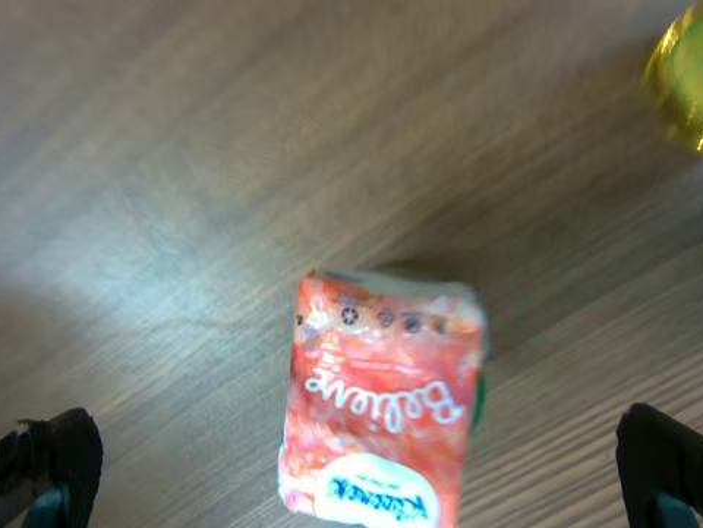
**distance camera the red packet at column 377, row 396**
13.0 cm

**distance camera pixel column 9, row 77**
26.3 cm

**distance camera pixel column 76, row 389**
27.7 cm

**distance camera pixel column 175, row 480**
27.3 cm

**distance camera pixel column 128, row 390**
27.2 cm

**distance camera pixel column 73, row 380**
27.7 cm

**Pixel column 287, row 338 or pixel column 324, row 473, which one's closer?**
Pixel column 324, row 473

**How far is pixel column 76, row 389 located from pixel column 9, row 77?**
17.6 cm

